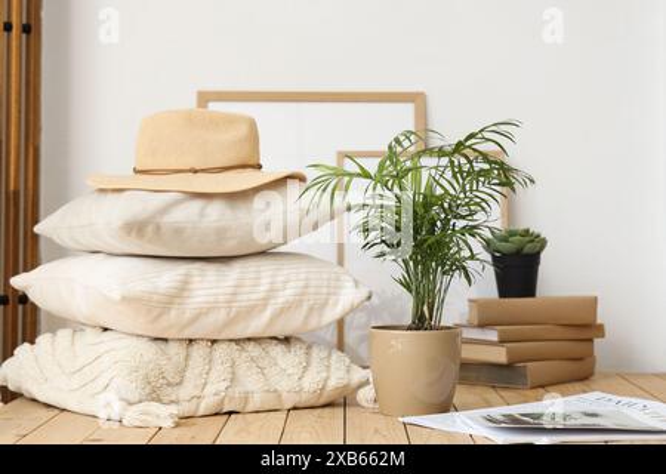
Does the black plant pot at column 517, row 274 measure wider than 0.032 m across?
yes
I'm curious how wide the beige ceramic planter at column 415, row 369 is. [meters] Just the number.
0.11
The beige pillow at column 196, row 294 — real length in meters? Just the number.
0.46
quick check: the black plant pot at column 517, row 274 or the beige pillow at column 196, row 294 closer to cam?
beige pillow
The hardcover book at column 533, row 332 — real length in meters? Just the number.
0.21
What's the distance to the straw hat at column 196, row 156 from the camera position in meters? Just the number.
1.81
